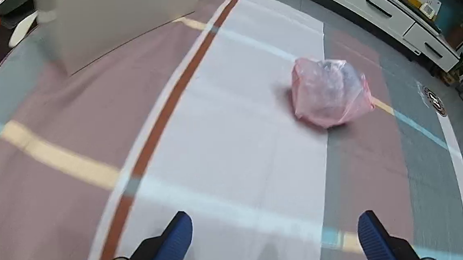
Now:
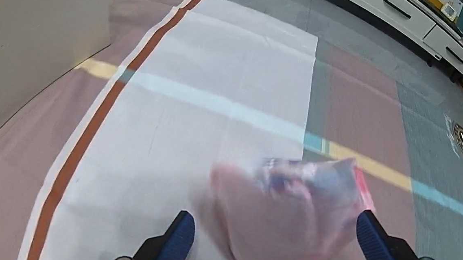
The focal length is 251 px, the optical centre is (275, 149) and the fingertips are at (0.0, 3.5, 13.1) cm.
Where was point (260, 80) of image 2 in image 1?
[295, 42]
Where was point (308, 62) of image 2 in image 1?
[319, 36]
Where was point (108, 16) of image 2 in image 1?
out of view
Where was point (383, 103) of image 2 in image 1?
[371, 66]
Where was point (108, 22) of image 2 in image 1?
out of view
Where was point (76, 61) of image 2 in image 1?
[173, 17]
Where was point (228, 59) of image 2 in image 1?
[274, 28]
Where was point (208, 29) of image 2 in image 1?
[256, 10]
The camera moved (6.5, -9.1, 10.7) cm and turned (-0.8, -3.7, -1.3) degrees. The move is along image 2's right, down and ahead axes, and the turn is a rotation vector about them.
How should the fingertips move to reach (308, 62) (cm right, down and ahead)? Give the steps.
Same point in image 1: (319, 36)
Lens distortion: too large to triangulate
Depth ~ 25.1 cm
Right of the camera ~ 3.4 cm
Down from the camera ~ -9.2 cm
Offset = (right, down, depth) - fingertips = (3.4, -9.2, 25.1) - (0.0, 3.5, 13.1) = (3.4, -12.7, 12.0) cm
Would closing now pinch that exact spot? no
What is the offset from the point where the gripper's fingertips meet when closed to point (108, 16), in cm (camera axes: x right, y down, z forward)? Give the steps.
Same point in image 1: out of view, so can't triangulate
Depth ~ 15.1 cm
Right of the camera ~ -13.8 cm
Down from the camera ~ -11.0 cm
Offset = (right, down, depth) - fingertips = (-13.8, -11.0, 15.1) - (0.0, 3.5, 13.1) = (-13.8, -14.5, 2.0) cm
Would closing now pinch that exact spot? no
